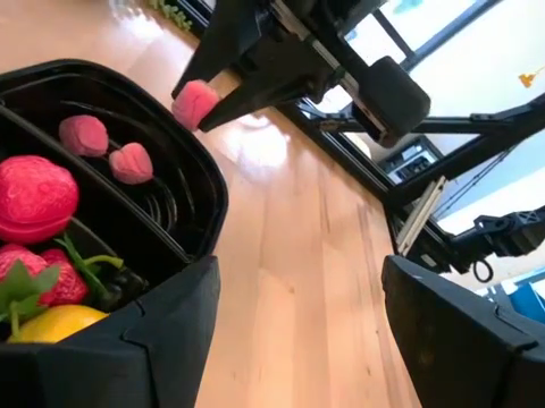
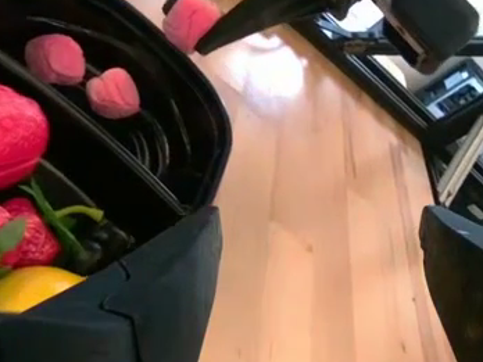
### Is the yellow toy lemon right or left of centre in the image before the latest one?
left

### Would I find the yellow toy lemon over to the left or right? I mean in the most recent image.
left

